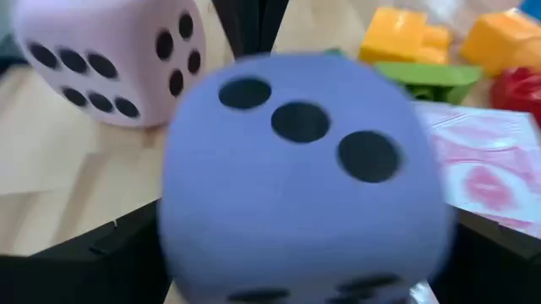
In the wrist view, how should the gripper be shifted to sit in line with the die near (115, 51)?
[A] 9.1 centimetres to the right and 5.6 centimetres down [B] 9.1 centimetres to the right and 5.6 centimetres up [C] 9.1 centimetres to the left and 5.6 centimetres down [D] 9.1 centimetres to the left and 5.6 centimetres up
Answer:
D
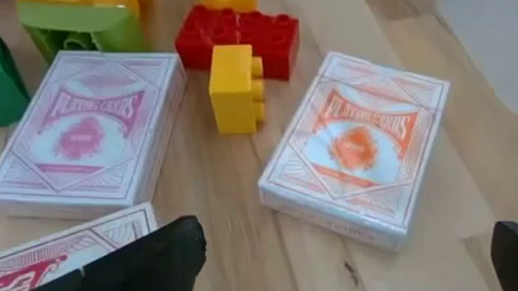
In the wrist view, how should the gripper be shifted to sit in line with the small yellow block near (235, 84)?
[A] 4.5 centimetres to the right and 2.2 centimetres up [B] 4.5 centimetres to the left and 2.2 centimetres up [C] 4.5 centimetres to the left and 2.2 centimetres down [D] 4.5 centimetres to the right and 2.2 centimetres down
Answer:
B
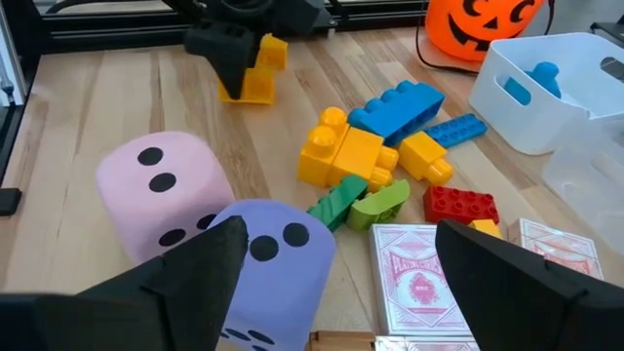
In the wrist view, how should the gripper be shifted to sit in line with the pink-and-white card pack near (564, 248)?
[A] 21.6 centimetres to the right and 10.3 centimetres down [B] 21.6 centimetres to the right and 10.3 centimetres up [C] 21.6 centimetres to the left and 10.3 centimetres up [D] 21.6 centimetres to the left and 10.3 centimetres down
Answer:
A
